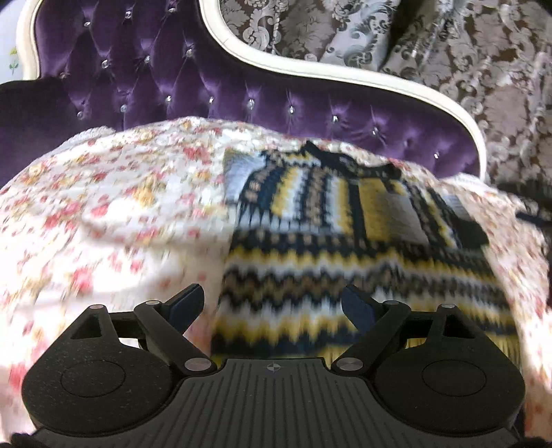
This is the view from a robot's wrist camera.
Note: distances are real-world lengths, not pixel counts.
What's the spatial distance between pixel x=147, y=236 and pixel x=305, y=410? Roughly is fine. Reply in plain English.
Close to 220 mm.
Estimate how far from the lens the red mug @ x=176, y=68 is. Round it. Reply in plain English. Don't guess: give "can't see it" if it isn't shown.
can't see it
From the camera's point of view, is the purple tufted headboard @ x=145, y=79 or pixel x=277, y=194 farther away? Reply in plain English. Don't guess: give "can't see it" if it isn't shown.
The purple tufted headboard @ x=145, y=79.
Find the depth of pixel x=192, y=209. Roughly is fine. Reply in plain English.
It's roughly 268 mm from the lens.
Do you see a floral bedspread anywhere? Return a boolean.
true
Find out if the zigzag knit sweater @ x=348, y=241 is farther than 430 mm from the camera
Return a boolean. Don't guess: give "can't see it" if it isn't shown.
false
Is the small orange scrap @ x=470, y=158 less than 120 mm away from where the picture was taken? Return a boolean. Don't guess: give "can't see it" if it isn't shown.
can't see it
